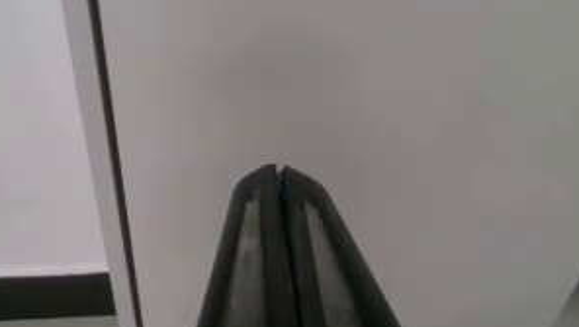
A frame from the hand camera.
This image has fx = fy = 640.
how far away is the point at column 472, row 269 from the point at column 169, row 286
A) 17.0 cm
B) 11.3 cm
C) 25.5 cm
A)
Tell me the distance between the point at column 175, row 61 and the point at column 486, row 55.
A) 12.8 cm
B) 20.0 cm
A)
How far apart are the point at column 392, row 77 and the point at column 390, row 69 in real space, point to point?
0.4 cm
